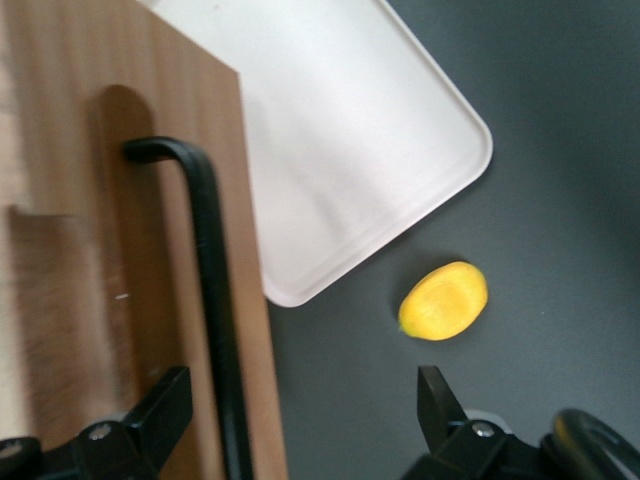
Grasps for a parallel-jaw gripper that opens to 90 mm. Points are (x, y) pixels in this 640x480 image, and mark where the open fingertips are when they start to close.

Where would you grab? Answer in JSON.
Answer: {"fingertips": [[417, 267], [467, 332]]}

